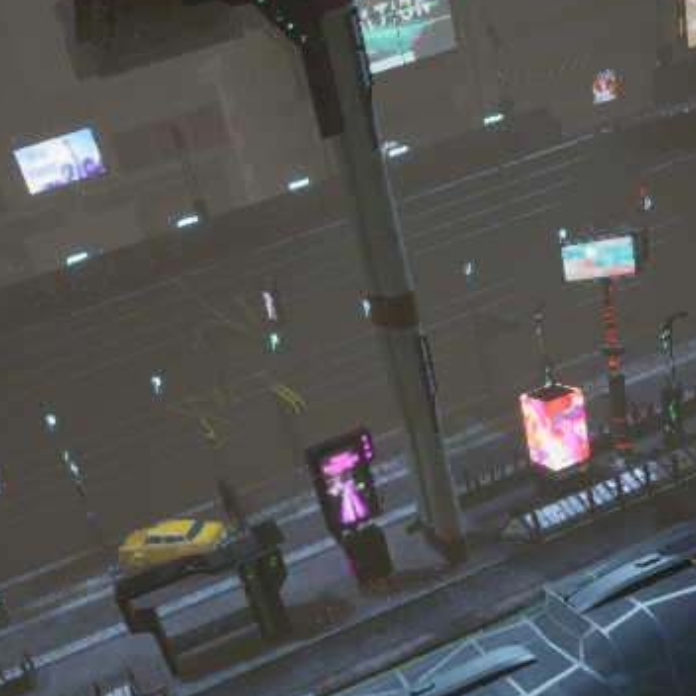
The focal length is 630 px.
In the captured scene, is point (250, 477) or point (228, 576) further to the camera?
point (250, 477)

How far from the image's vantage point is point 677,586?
47.4ft

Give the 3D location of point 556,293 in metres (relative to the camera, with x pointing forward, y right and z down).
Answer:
(40.02, 11.63, -2.72)

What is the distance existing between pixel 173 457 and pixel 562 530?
19258 mm

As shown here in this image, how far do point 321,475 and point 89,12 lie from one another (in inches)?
645

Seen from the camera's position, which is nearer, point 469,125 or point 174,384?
point 174,384

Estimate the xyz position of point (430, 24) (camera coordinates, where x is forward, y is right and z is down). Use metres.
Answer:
(46.05, 4.69, -20.25)

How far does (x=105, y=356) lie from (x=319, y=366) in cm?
1147

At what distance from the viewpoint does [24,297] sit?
2948cm

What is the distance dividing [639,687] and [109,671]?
1738 cm

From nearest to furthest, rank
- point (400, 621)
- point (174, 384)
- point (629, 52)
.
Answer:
1. point (400, 621)
2. point (174, 384)
3. point (629, 52)

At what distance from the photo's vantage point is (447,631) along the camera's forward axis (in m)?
20.4

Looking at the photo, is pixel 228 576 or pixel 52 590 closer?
pixel 228 576

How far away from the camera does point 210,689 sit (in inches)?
761

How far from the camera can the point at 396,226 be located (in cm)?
2043

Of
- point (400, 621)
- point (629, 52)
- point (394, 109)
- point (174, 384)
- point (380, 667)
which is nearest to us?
point (380, 667)

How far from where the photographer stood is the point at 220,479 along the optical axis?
71.3 ft

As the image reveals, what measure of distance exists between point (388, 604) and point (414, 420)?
259 inches

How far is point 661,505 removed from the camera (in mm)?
25038

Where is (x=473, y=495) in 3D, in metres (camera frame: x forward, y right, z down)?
(27.05, 5.11, 6.32)

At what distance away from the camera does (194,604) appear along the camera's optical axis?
24.2 meters

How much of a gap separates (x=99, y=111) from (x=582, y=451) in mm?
38569

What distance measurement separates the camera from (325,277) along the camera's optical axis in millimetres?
34432
